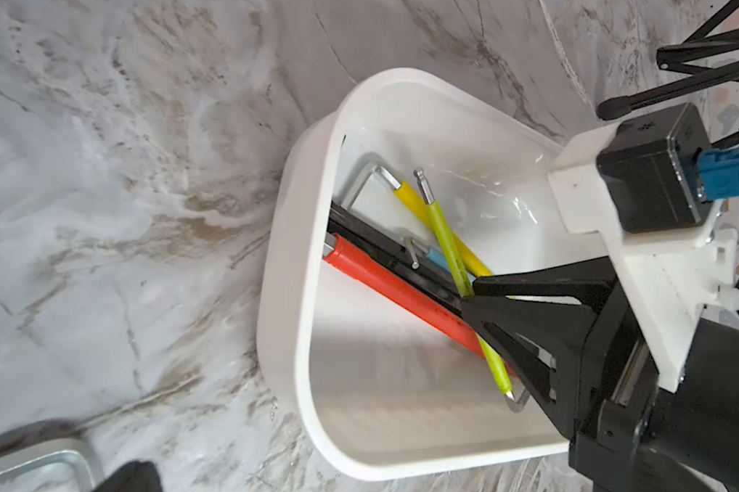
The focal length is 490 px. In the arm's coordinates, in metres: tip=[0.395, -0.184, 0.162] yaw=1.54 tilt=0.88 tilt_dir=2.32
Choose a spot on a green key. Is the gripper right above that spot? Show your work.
Green key: at (461, 273)
Where the gripper would land: (170, 363)
Error right in the picture ~ 0.152 m
Error up in the picture ~ 0.032 m
Picture right, in the arm's axes = (cos(yaw), sin(yaw)) = (cos(1.54), sin(1.54)) = (0.031, 1.000)
Picture up, in the arm's axes = (-sin(yaw), cos(yaw)) = (-1.000, 0.031)
Move = error right * picture right + error up * picture up = 0.152 * (0.031, 1.000) + 0.032 * (-1.000, 0.031) = (-0.027, 0.153) m
Target = tip + move = (0.395, -0.184) + (-0.027, 0.153) = (0.368, -0.031) m
Length of the move = sqrt((-0.027)**2 + 0.153**2) = 0.155 m
Lined up (within 0.02 m)? 0.155 >= 0.02, so no
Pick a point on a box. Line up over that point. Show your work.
Box: at (289, 326)
Where the gripper would land: (170, 363)
Error right in the picture ~ 0.024 m
Error up in the picture ~ 0.017 m
Picture right, in the arm's axes = (cos(yaw), sin(yaw)) = (cos(1.54), sin(1.54)) = (0.031, 1.000)
Picture up, in the arm's axes = (-sin(yaw), cos(yaw)) = (-1.000, 0.031)
Move = error right * picture right + error up * picture up = 0.024 * (0.031, 1.000) + 0.017 * (-1.000, 0.031) = (-0.016, 0.025) m
Target = tip + move = (0.395, -0.184) + (-0.016, 0.025) = (0.379, -0.159) m
Length of the move = sqrt((-0.016)**2 + 0.025**2) = 0.030 m
Lined up before the move (within 0.02 m)? 0.030 >= 0.02, so no
